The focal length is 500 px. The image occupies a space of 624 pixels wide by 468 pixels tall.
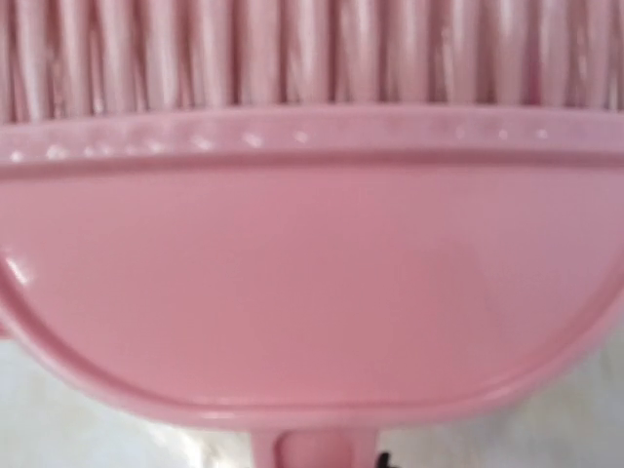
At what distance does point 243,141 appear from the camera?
67mm

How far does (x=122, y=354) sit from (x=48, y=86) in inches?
1.72

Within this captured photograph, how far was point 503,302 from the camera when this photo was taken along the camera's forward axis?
0.240 feet

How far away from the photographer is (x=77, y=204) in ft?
0.236

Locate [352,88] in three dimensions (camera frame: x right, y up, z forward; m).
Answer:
(0.006, 0.020, 0.067)

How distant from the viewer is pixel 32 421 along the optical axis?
209 mm

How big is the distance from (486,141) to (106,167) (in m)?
0.054

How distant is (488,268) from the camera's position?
2.83 inches

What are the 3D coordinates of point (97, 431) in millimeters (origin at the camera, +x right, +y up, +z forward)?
(-94, -89, 205)

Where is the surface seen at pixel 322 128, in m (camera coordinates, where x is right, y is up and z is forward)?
(0.002, 0.014, 0.066)

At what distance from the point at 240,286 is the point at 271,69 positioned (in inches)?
1.25

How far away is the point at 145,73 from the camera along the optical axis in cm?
6.8

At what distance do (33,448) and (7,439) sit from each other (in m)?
0.016

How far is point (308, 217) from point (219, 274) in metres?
0.016

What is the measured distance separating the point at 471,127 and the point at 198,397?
59 mm

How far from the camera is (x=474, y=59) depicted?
0.215 feet

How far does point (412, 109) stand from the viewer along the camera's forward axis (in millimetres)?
65

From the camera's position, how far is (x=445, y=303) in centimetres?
7.4
